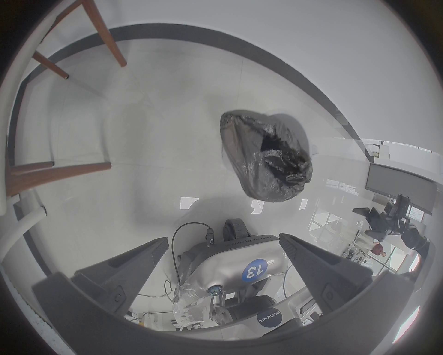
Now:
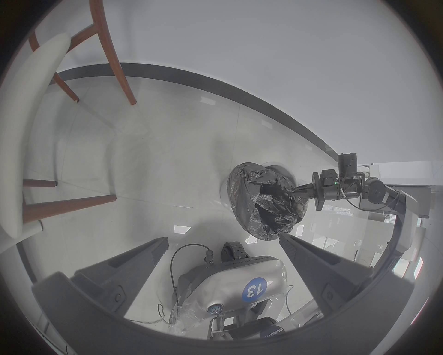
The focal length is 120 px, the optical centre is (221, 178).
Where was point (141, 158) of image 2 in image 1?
[134, 120]
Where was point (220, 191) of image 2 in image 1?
[222, 151]
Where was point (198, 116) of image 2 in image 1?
[195, 70]
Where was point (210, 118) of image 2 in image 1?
[209, 71]
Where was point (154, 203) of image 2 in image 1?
[151, 166]
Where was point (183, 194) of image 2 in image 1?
[181, 155]
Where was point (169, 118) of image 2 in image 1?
[162, 74]
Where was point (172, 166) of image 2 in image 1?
[167, 125]
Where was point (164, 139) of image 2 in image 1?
[158, 97]
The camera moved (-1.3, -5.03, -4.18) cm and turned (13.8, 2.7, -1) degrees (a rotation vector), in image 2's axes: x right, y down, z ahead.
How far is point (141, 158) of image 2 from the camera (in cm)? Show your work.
Match in image 1: (134, 120)
Lens distortion: too large to triangulate
Estimated depth ≈ 40.5 cm
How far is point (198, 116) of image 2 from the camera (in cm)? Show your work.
Match in image 1: (195, 70)
Lens distortion: too large to triangulate
Estimated depth ≈ 47.9 cm
